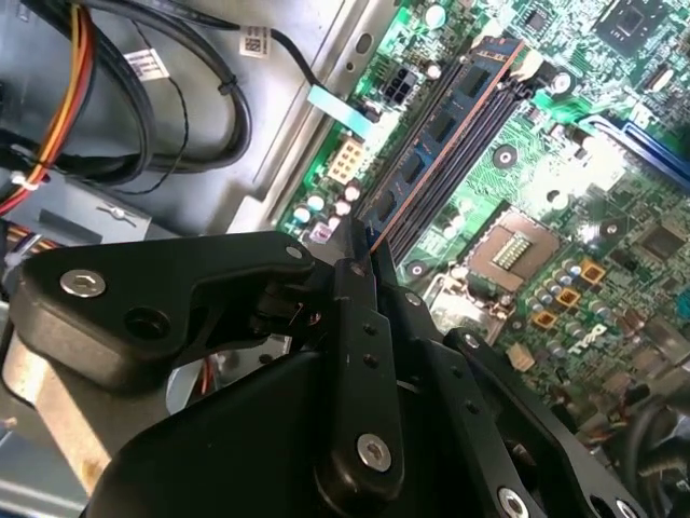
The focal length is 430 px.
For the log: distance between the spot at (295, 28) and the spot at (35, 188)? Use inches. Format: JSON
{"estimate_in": 5.1}
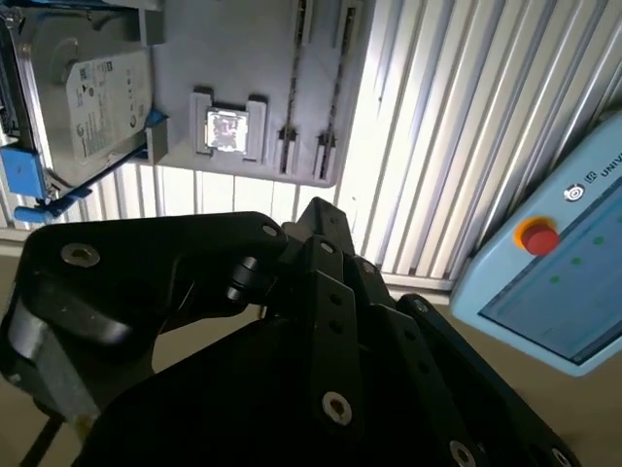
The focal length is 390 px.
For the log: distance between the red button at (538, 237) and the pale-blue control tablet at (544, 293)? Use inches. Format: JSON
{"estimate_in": 3.7}
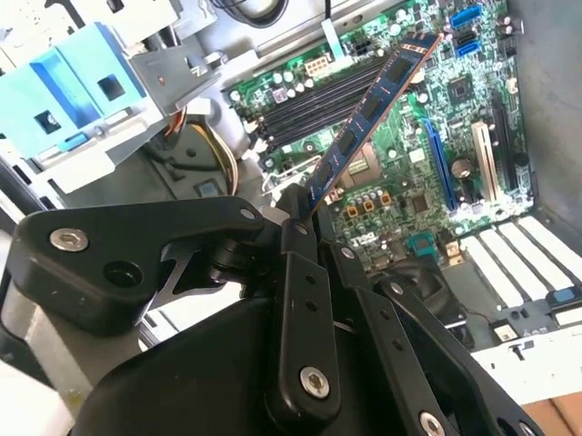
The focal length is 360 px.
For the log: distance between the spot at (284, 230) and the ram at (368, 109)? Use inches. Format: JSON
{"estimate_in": 2.4}
